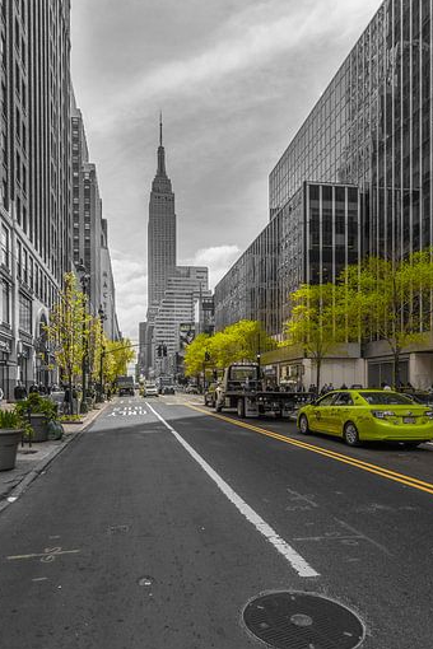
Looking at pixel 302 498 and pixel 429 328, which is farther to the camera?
pixel 429 328

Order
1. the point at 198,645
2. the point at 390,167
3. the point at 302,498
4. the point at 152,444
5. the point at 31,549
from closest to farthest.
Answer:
the point at 198,645, the point at 31,549, the point at 302,498, the point at 152,444, the point at 390,167

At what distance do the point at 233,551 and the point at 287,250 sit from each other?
6743cm

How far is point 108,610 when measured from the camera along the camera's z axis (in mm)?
4309

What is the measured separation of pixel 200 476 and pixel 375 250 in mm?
52105

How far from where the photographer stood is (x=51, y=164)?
70.6 metres

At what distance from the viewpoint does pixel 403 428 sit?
13.6 meters

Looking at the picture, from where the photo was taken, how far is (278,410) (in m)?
24.6

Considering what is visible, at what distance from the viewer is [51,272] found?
228 feet

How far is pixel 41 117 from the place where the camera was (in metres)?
62.8

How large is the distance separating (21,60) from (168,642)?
58929 millimetres

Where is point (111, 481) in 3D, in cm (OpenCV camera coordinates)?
(-188, 282, 995)

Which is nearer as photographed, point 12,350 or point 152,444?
point 152,444

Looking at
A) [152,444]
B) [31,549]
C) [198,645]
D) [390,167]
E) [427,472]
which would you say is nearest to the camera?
[198,645]

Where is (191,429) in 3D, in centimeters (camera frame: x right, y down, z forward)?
(-93, 392, 2072)

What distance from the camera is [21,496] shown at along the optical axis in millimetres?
8901

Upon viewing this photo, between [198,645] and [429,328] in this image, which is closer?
[198,645]

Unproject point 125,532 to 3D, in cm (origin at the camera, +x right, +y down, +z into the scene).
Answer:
(-107, 245, 652)

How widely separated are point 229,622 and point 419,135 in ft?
169

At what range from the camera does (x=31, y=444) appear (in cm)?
1577

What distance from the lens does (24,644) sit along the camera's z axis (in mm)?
3769

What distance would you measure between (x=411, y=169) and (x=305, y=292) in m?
15.8

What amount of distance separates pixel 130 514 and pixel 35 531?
49.0 inches
